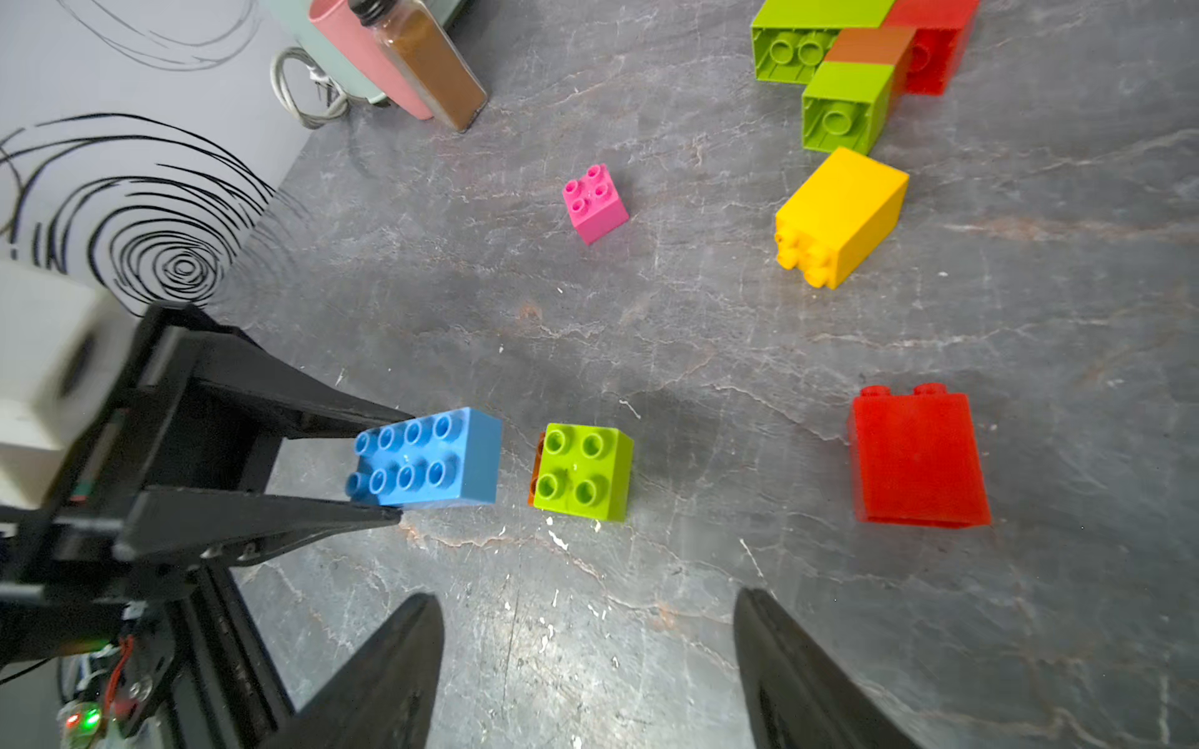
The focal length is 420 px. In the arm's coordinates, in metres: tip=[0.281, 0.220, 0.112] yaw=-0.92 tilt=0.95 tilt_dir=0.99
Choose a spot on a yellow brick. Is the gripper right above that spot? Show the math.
Yellow brick: at (838, 214)
Going straight down, the gripper lands at: (691, 593)
Gap right in the image ≈ 0.082 m
Gap up in the image ≈ 0.135 m
Image right, in the arm's axes = (cos(yaw), sin(yaw)) = (cos(-0.92), sin(-0.92)) = (0.606, -0.796)
Image up, in the arm's axes = (-sin(yaw), cos(yaw)) = (0.796, 0.606)
Move = gap right × image right + gap up × image up = 0.082 × (0.606, -0.796) + 0.135 × (0.796, 0.606) = (0.157, 0.017) m
Target = tip + move = (0.281, 0.220) + (0.157, 0.017) = (0.438, 0.237) m
Length of the move = √(0.157² + 0.017²) = 0.158 m
Lined up (within 0.02 m)? 0.158 ≥ 0.02, so no
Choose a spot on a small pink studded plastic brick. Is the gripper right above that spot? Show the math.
Small pink studded plastic brick: at (593, 198)
Going straight down, the gripper lands at: (691, 593)
Gap right in the image ≈ -0.037 m
Gap up in the image ≈ 0.203 m
Image right, in the arm's axes = (cos(yaw), sin(yaw)) = (cos(-0.92), sin(-0.92)) = (0.606, -0.796)
Image up, in the arm's axes = (-sin(yaw), cos(yaw)) = (0.796, 0.606)
Move = gap right × image right + gap up × image up = -0.037 × (0.606, -0.796) + 0.203 × (0.796, 0.606) = (0.139, 0.152) m
Target = tip + move = (0.281, 0.220) + (0.139, 0.152) = (0.420, 0.372) m
Length of the move = √(0.139² + 0.152²) = 0.206 m
Lined up (within 0.02 m)? 0.206 ≥ 0.02, so no
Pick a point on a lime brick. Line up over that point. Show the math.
Lime brick: at (584, 472)
Going straight down, the gripper lands at: (691, 593)
Gap right in the image ≈ -0.024 m
Gap up in the image ≈ 0.040 m
Image right, in the arm's axes = (cos(yaw), sin(yaw)) = (cos(-0.92), sin(-0.92)) = (0.606, -0.796)
Image up, in the arm's axes = (-sin(yaw), cos(yaw)) = (0.796, 0.606)
Move = gap right × image right + gap up × image up = -0.024 × (0.606, -0.796) + 0.040 × (0.796, 0.606) = (0.017, 0.043) m
Target = tip + move = (0.281, 0.220) + (0.017, 0.043) = (0.298, 0.263) m
Length of the move = √(0.017² + 0.043²) = 0.046 m
Lined up before the move (within 0.02 m)? 0.046 ≥ 0.02, so no
